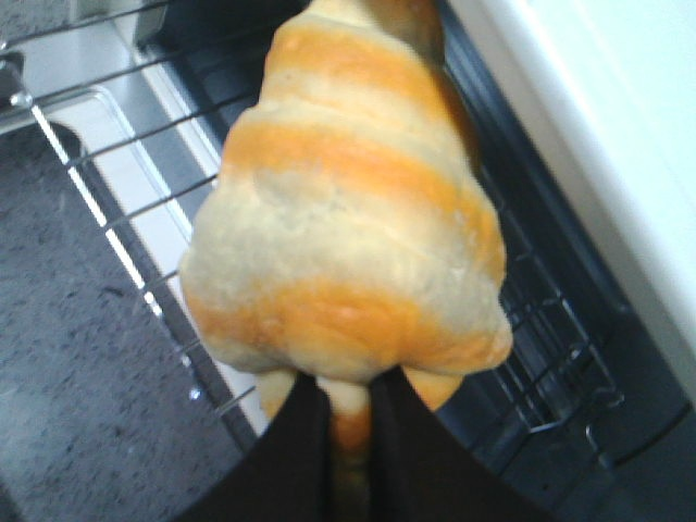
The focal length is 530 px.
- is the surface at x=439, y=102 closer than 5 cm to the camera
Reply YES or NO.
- NO
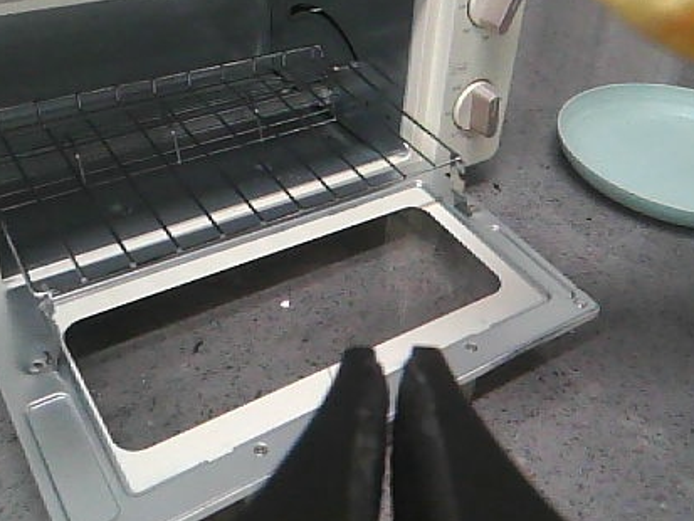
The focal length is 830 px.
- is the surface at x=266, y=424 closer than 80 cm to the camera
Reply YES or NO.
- YES
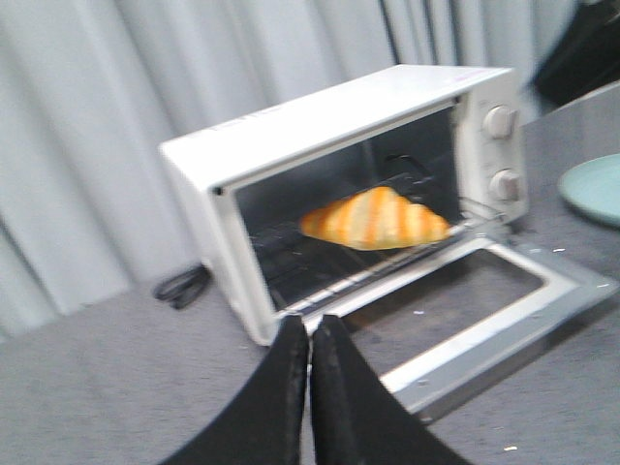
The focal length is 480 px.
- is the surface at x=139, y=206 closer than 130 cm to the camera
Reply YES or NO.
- YES
